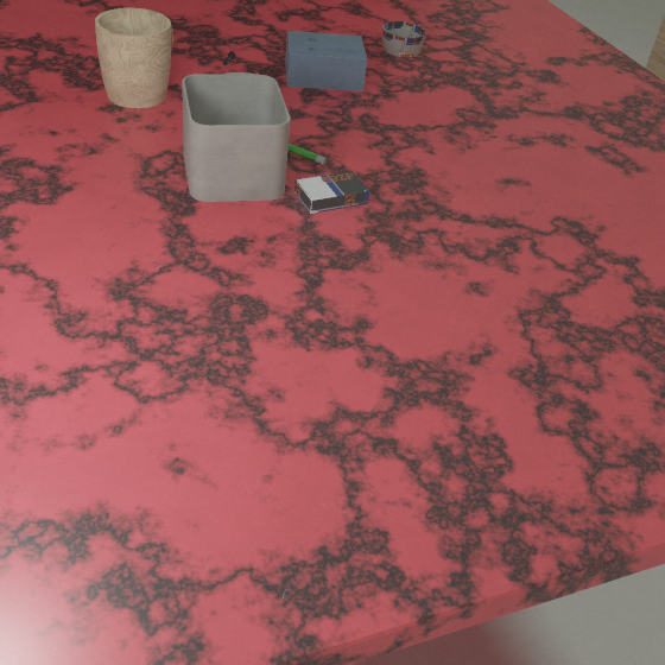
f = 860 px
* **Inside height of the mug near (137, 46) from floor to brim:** 0.087 metres
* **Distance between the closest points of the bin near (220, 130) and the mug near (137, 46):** 0.098 metres
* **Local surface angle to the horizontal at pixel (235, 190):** 90 deg
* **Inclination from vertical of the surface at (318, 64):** 0 deg
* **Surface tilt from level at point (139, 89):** 82 deg
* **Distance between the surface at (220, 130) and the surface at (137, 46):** 0.214 metres
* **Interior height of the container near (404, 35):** 0.024 metres
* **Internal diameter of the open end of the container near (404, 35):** 0.059 metres
